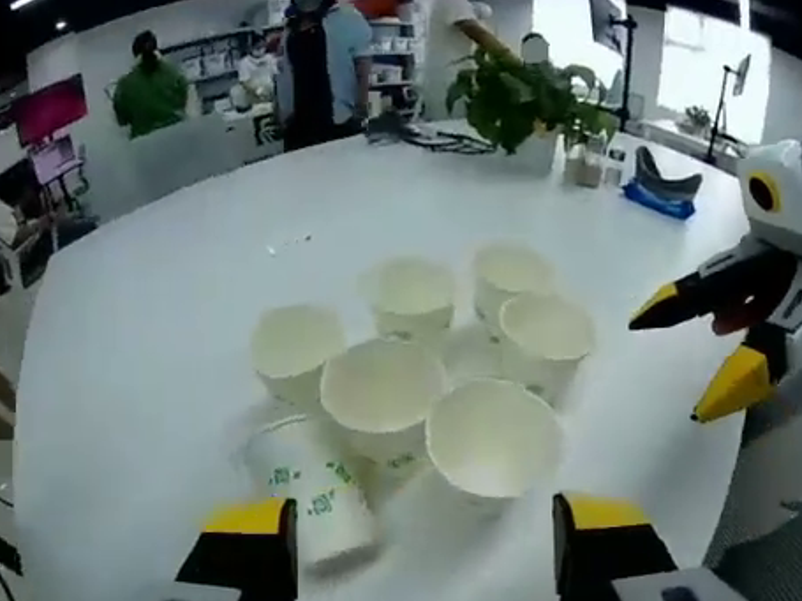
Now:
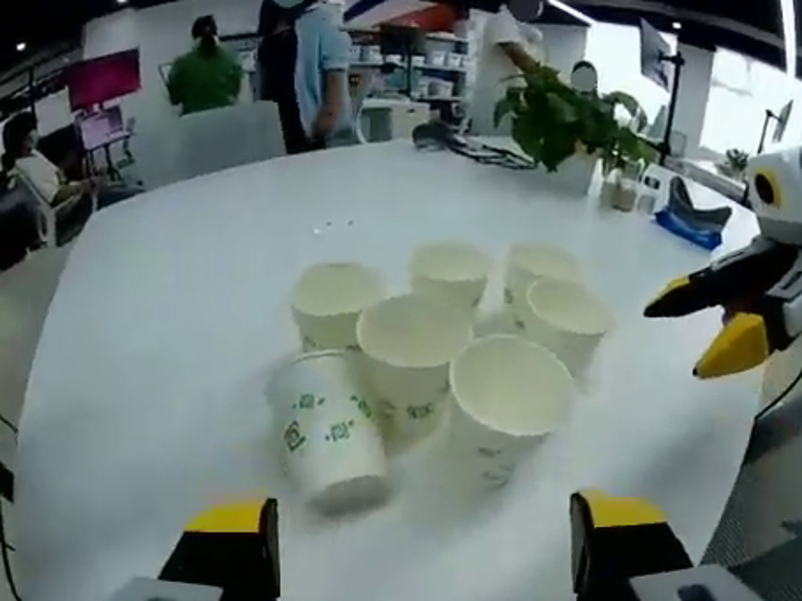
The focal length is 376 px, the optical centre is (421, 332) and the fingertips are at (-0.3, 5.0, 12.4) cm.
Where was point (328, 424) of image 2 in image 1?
[308, 498]
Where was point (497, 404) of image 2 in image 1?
[479, 455]
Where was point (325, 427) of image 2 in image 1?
[306, 501]
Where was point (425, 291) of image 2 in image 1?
[390, 329]
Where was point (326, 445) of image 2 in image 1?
[310, 519]
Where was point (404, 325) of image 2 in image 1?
[371, 376]
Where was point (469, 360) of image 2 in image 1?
[445, 409]
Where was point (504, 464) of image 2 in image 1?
[494, 505]
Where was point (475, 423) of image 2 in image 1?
[457, 487]
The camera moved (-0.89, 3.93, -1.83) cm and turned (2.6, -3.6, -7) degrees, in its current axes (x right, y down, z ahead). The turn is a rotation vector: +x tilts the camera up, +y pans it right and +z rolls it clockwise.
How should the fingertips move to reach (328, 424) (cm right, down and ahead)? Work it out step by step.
In image 1: (308, 498)
Lens distortion: too large to triangulate
Depth ≈ 20.2 cm
Right of the camera ≈ -5.2 cm
Down from the camera ≈ 5.2 cm
From the fingertips = (right, down, depth) - fingertips = (-5.2, 5.2, 20.2) - (-0.3, 5.0, 12.4) = (-4.9, 0.2, 7.8) cm
Is that point where the fingertips would close? no
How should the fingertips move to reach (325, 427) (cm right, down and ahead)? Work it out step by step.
In image 1: (306, 501)
Lens distortion: too large to triangulate
Depth ≈ 20.1 cm
Right of the camera ≈ -5.4 cm
Down from the camera ≈ 5.3 cm
From the fingertips = (right, down, depth) - fingertips = (-5.4, 5.3, 20.1) - (-0.3, 5.0, 12.4) = (-5.1, 0.3, 7.7) cm
Is that point where the fingertips would close? no
